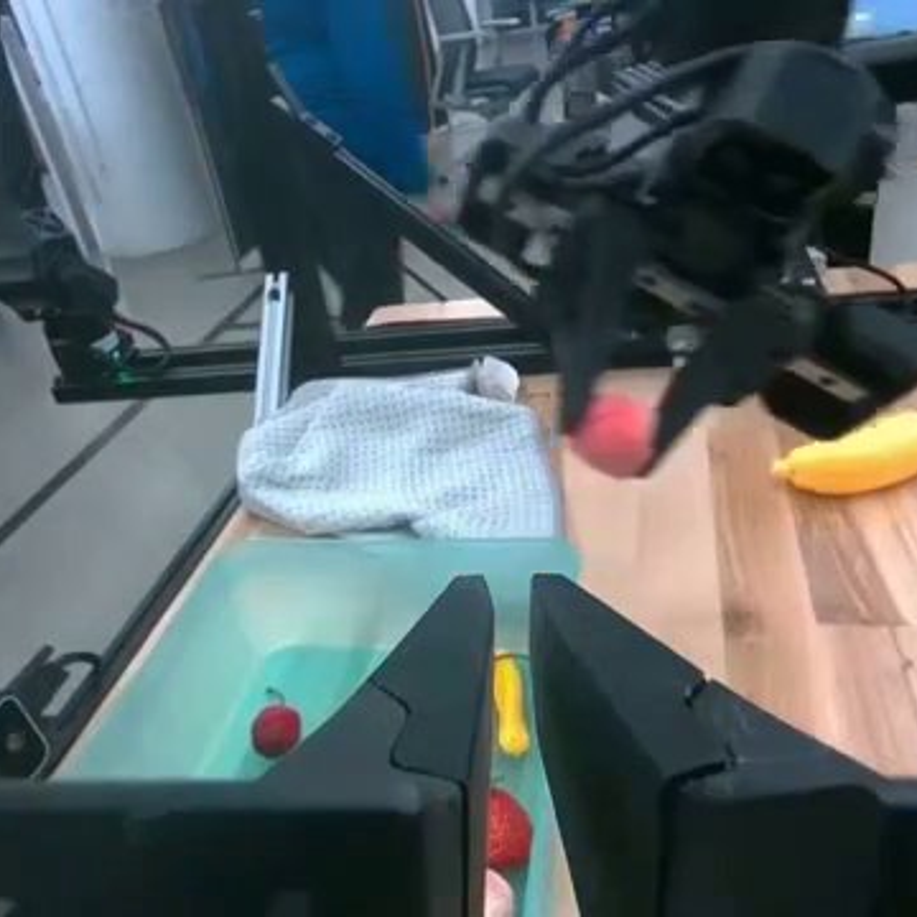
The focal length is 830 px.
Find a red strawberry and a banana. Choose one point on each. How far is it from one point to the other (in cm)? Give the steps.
Red strawberry: at (510, 831), depth ≈ 32.8 cm
Banana: at (882, 454), depth ≈ 46.6 cm
Gap across the image ≈ 27.0 cm
Depth gap = 46.6 − 32.8 = 13.8 cm
Distance = √(gap across the image² + depth gap²) = √(27.0² + 13.8²) = 30.3 cm
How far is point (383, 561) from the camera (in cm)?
41.0
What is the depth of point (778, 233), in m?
0.29
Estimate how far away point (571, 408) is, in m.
0.30
